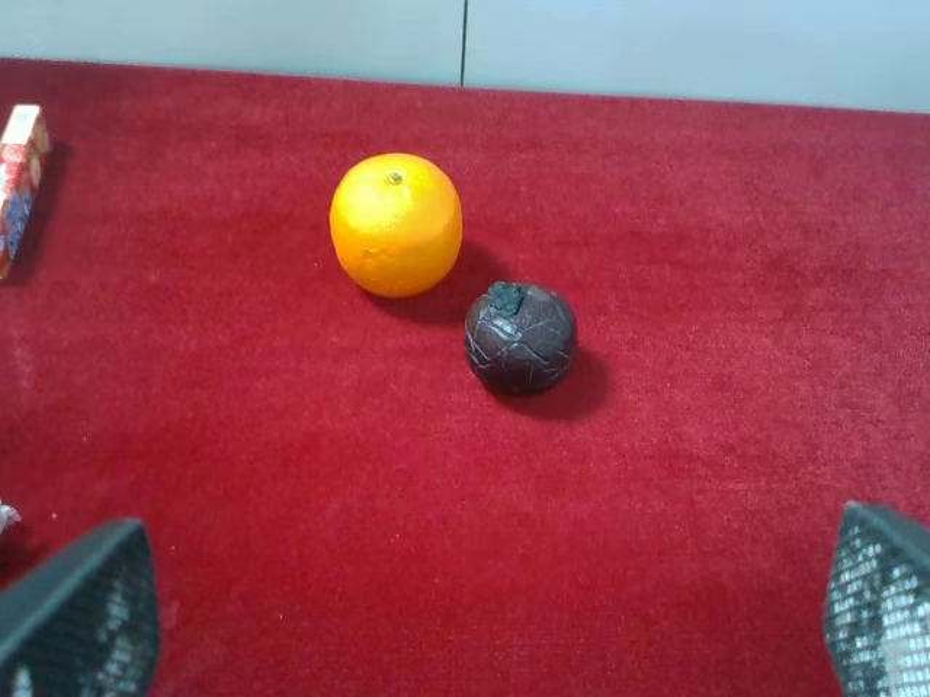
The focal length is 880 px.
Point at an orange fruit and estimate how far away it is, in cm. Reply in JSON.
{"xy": [395, 211], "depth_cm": 46.1}
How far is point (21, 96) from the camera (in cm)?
60.8
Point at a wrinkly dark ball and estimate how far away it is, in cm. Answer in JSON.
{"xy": [520, 330], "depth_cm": 43.5}
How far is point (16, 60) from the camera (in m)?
0.634
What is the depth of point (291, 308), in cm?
50.1
